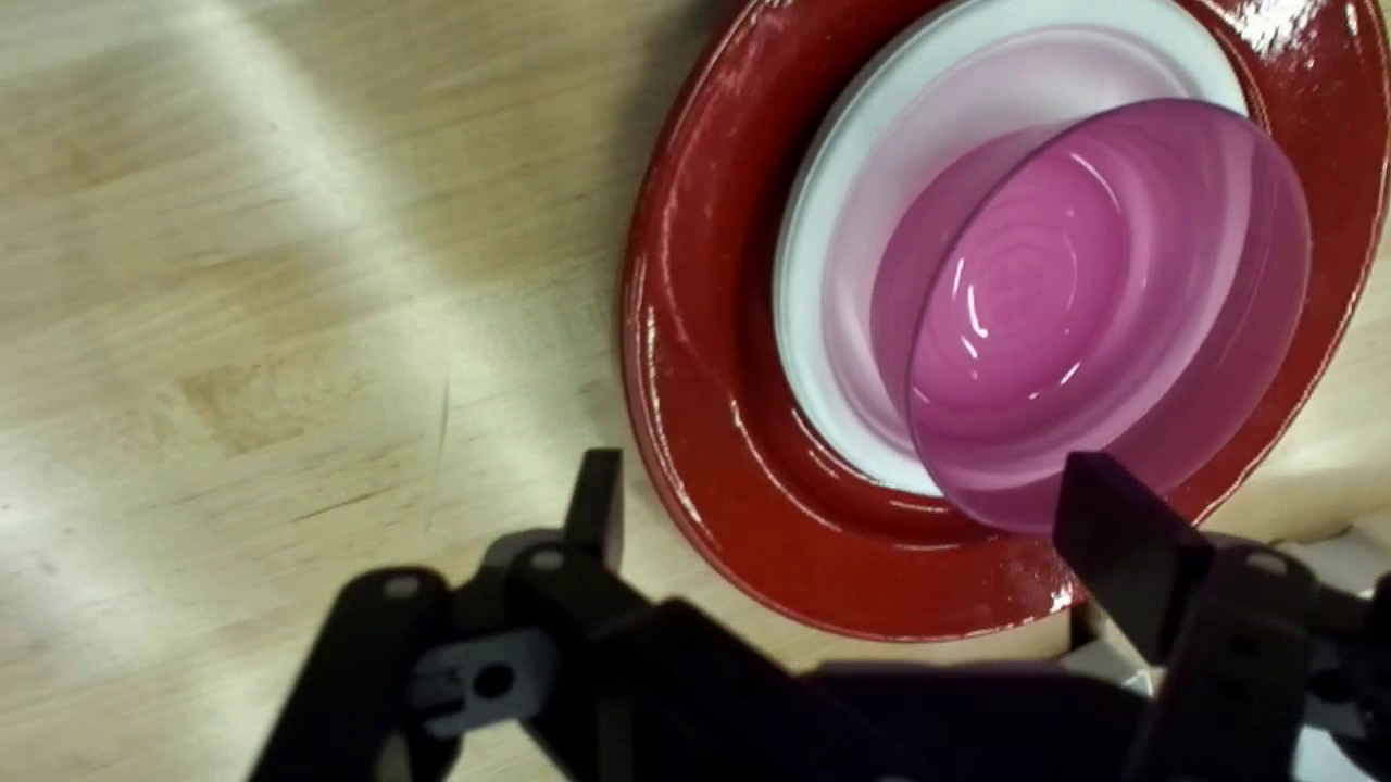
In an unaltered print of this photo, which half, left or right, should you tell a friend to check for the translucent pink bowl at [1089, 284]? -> right
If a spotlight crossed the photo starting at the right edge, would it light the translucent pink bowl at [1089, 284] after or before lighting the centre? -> before
